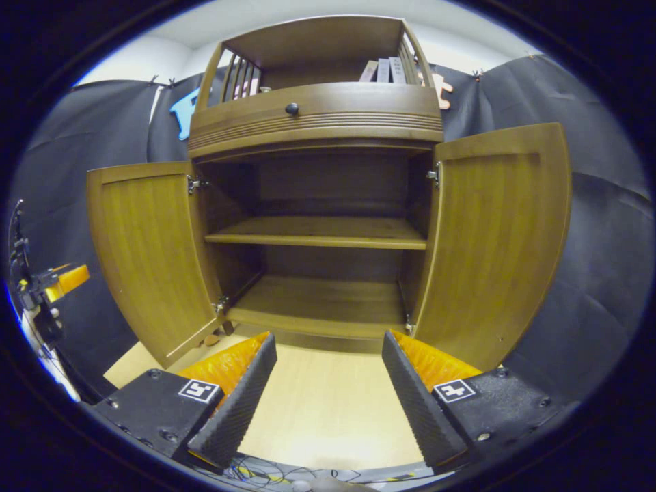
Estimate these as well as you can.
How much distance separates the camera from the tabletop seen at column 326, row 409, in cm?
35.9cm

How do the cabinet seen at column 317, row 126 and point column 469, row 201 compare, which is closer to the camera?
point column 469, row 201

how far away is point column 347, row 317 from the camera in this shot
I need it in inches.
22.9in

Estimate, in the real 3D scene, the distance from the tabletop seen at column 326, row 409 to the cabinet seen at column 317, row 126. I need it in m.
0.671m

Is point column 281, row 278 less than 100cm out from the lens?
yes

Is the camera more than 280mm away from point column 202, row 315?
yes

